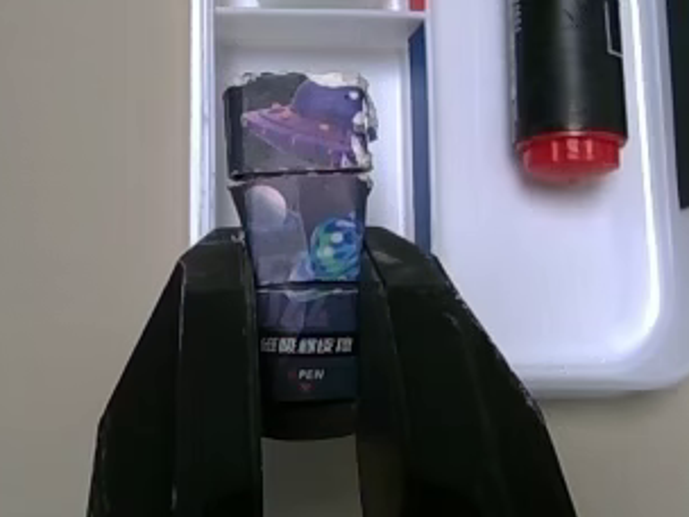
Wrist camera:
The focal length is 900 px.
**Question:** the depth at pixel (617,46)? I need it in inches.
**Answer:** 6.2 in from the camera.

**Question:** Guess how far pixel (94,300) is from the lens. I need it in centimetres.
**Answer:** Pixel (94,300) sits about 15.0 cm away.

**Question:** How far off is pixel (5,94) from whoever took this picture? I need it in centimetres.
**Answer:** Approximately 15.1 cm.

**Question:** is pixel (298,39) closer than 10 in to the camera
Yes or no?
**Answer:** yes

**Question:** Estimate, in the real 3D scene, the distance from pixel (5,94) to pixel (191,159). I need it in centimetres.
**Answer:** ~3.5 cm

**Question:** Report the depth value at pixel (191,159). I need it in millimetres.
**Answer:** 153 mm from the camera.

